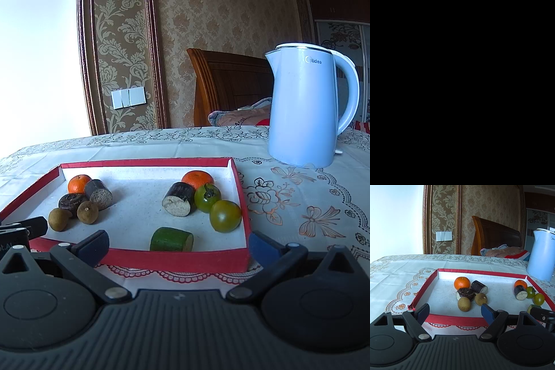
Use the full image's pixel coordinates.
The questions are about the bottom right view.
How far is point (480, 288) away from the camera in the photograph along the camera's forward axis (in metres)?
0.248

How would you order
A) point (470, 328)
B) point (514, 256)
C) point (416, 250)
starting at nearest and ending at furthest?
point (470, 328), point (416, 250), point (514, 256)

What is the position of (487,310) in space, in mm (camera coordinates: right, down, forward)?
(28, 37, 115)

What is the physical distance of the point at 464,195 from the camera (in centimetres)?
95.3

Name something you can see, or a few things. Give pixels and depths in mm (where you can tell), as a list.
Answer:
- wooden headboard (495, 236): 1426 mm
- pale blue electric kettle (544, 254): 362 mm
- dark cut cylinder (479, 287): 252 mm
- lace-patterned tablecloth (385, 284)
- red-rimmed tray (456, 319): 165 mm

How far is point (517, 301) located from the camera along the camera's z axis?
25.2 cm

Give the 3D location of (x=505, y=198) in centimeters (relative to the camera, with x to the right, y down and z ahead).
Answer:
(88.7, -154.9, 154.7)

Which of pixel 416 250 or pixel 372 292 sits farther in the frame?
pixel 416 250

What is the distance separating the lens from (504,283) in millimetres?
333

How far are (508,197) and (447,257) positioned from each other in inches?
83.73

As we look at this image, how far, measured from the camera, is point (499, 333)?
0.216 feet

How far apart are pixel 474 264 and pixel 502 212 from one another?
1.688 metres

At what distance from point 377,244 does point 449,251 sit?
0.680 meters

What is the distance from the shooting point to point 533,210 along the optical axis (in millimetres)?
2458

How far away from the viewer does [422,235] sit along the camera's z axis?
0.789 meters

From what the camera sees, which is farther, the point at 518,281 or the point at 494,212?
the point at 494,212

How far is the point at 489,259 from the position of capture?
60.0 centimetres

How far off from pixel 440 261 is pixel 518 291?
38.0 centimetres
